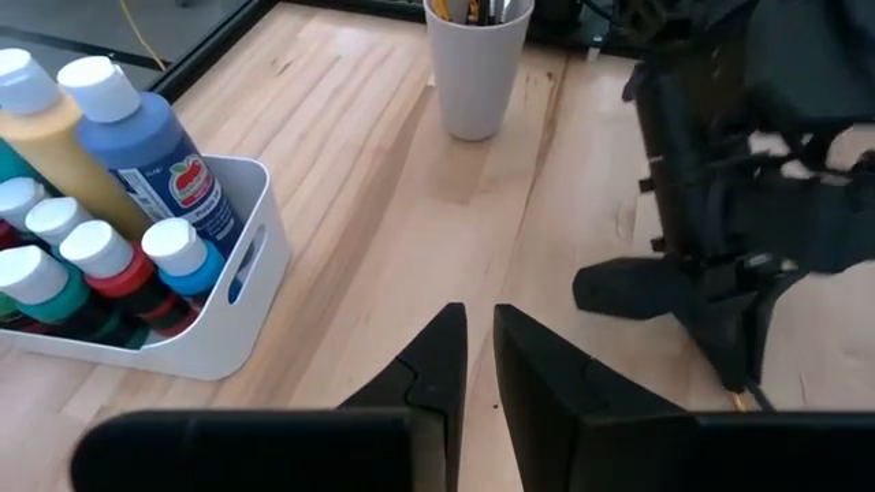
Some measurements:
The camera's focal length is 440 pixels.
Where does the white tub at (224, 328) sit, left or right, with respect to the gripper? left
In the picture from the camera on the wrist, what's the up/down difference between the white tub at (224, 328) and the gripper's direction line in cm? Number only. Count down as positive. 8.1
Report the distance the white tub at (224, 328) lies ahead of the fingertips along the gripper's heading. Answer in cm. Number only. 13.8
